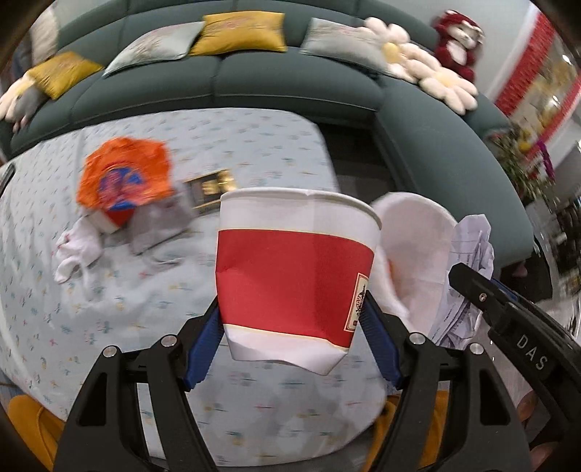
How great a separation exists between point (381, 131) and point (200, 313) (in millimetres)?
900

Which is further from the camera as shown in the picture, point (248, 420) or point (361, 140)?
point (361, 140)

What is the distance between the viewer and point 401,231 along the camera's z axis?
1.305ft

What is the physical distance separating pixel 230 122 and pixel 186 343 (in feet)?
1.347

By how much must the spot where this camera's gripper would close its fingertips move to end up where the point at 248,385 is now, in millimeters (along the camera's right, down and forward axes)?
(-43, 117, 57)

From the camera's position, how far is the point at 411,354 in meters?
0.065

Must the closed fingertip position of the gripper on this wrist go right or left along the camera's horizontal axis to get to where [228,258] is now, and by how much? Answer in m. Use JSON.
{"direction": "left", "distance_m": 0.031}

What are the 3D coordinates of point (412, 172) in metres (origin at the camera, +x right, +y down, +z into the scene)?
(0.396, -0.209, 0.634)

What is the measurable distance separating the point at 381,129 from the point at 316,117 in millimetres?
278

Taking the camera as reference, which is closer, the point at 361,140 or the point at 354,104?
the point at 354,104

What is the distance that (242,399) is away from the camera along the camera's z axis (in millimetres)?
178

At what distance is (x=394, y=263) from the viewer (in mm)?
462

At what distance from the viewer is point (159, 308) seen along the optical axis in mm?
207

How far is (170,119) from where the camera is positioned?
36.7 cm

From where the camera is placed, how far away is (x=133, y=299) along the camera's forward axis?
0.203 meters

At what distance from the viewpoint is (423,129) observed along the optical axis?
63.3 centimetres

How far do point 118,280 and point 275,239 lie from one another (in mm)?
236

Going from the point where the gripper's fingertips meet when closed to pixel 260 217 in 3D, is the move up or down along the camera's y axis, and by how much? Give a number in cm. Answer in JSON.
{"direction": "up", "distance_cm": 4.4}

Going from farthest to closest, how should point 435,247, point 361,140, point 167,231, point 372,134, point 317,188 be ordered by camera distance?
1. point 361,140
2. point 372,134
3. point 435,247
4. point 317,188
5. point 167,231

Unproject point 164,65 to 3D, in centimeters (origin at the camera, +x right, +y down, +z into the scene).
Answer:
(-51.8, -69.8, 59.9)

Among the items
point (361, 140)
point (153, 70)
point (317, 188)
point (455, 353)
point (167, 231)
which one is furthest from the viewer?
point (361, 140)

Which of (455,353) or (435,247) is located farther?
(435,247)

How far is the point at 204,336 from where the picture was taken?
0.079 metres

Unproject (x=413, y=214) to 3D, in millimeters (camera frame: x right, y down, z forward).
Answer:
(219, -38, 355)

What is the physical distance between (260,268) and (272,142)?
1.060ft

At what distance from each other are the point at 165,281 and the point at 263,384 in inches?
6.13

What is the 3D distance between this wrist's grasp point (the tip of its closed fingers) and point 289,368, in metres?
0.126
